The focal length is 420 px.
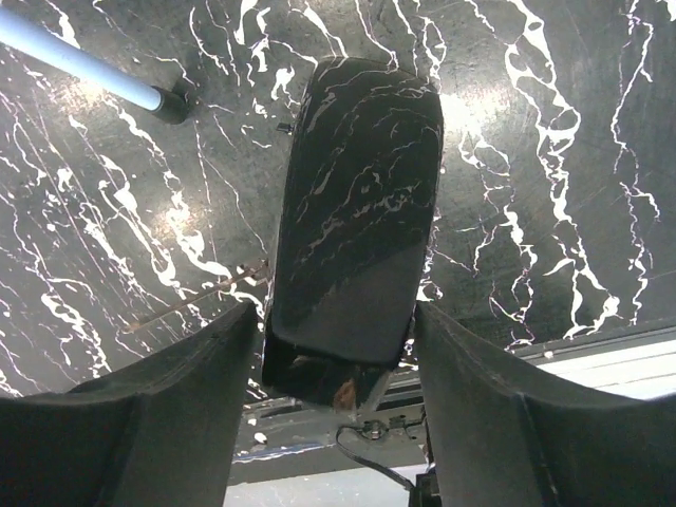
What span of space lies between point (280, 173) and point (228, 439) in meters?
0.222

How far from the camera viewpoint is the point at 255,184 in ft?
1.007

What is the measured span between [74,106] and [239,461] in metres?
0.438

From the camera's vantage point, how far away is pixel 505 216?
304 millimetres

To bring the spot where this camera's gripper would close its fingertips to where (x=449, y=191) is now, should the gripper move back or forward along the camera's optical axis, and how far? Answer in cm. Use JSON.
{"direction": "forward", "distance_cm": 14.8}

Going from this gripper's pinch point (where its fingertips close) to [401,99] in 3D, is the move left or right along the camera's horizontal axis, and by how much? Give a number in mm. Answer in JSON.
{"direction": "right", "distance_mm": 21}

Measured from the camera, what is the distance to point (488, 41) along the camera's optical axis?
0.242 metres

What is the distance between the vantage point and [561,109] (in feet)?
0.851

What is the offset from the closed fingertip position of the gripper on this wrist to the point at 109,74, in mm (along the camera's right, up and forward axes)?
(-118, 115, 64)

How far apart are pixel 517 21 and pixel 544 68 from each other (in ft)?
0.107

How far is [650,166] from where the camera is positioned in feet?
0.900

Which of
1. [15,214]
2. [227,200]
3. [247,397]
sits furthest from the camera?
[247,397]

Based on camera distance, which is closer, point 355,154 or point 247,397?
point 355,154

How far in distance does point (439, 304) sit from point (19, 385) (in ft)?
1.583

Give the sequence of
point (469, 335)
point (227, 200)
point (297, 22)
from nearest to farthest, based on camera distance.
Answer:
point (469, 335)
point (297, 22)
point (227, 200)

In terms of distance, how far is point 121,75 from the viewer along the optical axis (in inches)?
8.71

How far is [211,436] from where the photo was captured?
0.302ft

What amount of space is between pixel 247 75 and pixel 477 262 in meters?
0.217

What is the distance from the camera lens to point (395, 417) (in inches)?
17.35

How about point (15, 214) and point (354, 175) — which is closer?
point (354, 175)

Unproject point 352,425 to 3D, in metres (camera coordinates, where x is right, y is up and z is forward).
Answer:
(0.015, -0.187, 0.462)

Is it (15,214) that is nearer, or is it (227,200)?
(227,200)

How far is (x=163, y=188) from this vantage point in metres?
0.315

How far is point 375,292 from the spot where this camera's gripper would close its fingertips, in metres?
0.029

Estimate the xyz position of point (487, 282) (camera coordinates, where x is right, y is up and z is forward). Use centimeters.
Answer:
(12.2, -2.0, 33.8)

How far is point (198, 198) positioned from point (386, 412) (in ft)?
0.949

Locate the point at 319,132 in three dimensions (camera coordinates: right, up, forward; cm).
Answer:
(-0.6, 3.7, 12.3)
